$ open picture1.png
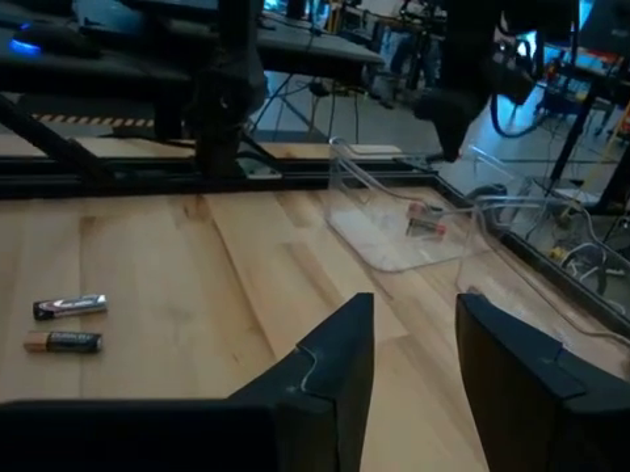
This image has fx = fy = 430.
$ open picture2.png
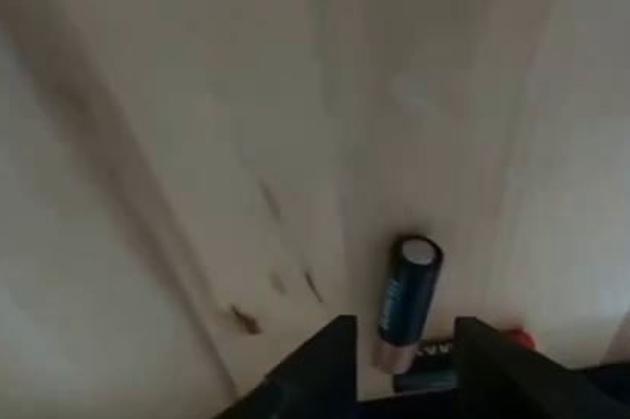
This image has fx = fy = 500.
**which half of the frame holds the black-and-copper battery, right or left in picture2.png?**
right

